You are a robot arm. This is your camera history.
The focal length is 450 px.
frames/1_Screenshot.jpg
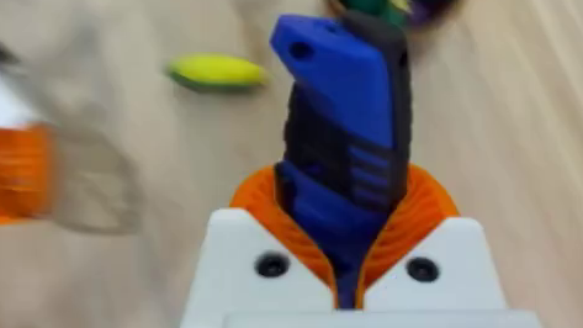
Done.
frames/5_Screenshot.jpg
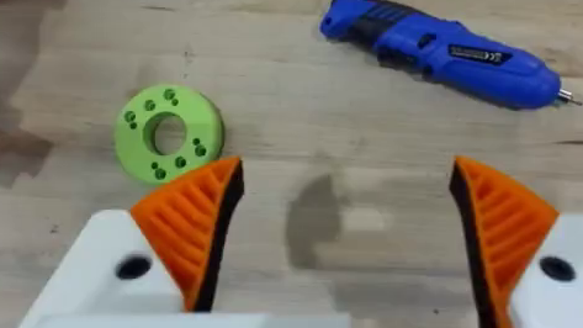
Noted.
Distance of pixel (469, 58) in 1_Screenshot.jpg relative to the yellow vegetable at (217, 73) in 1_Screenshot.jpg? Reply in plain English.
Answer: The actual distance between the yellow vegetable at (217, 73) in 1_Screenshot.jpg and pixel (469, 58) in 1_Screenshot.jpg is close to 28 cm.
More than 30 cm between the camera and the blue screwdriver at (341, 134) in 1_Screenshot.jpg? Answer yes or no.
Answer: no
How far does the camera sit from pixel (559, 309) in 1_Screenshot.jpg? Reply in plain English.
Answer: Judging by eye, pixel (559, 309) in 1_Screenshot.jpg is 46 cm from the camera.
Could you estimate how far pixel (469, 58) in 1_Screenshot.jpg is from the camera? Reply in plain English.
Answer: The distance from the camera to pixel (469, 58) in 1_Screenshot.jpg is 48 cm.
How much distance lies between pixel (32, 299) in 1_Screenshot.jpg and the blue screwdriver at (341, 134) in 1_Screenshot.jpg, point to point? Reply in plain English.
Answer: The straight-line distance between pixel (32, 299) in 1_Screenshot.jpg and the blue screwdriver at (341, 134) in 1_Screenshot.jpg is 41 cm.
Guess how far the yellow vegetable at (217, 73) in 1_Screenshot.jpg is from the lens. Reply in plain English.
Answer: From where the picture was taken, the yellow vegetable at (217, 73) in 1_Screenshot.jpg is about 44 cm away.
